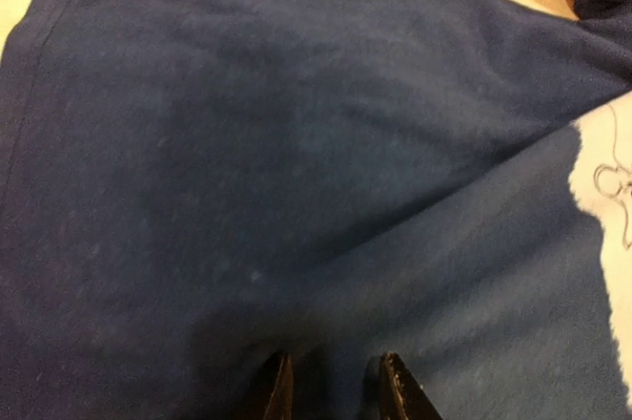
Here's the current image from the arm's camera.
Query: How far forward is the navy garment at x=311, y=162, measured from the fingertips along where the gripper points, in centimeters?
Result: 4.9 cm
Query: What lateral correction lines the TCP up with the navy garment at x=311, y=162, in centimeters?
Result: left: 0.8 cm
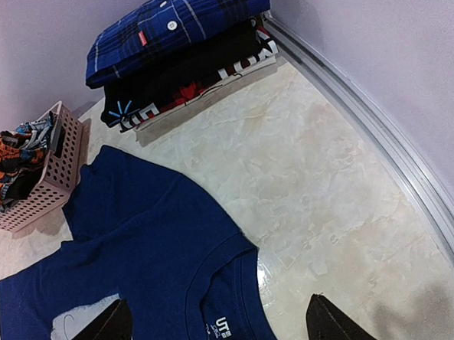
Query: How far forward is the pink basket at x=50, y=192, measured from the fingertips along where the gripper points, in centimeters?
Result: 29.2 cm
Query: What lateral correction lines the TCP up with the cloth at x=158, y=29, in centimeters?
Result: left: 7.6 cm
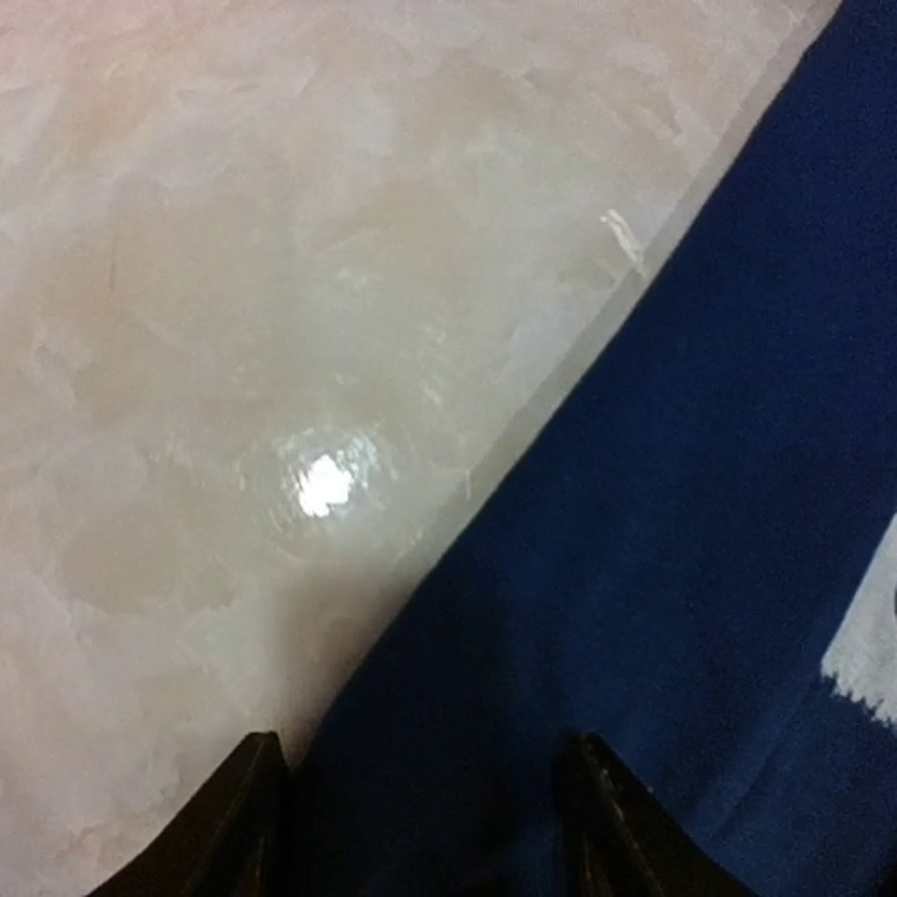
Query: How far forward is the navy garment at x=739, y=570, measured from the fingertips along where the gripper points, in centimeters?
Result: 2.7 cm
Query: What lateral correction lines the TCP up with the navy garment, in centimeters?
Result: right: 6.0 cm
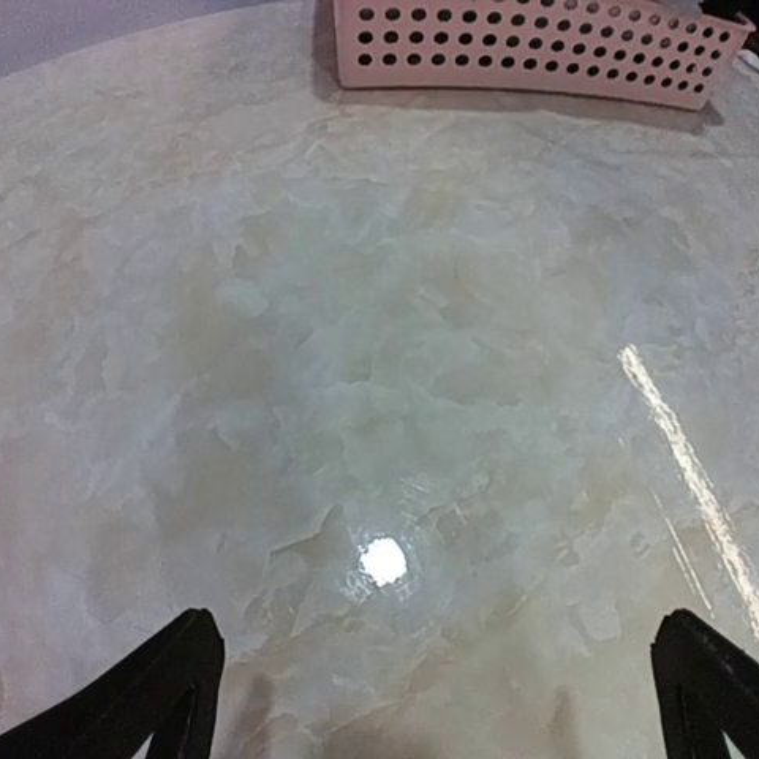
Query: How far forward is the pale pink perforated plastic basket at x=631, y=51, measured from the fingertips along where the gripper points, in centimeters?
Result: 29.1 cm
Query: What lateral correction lines the TCP up with the pale pink perforated plastic basket, in centimeters?
Result: right: 12.6 cm
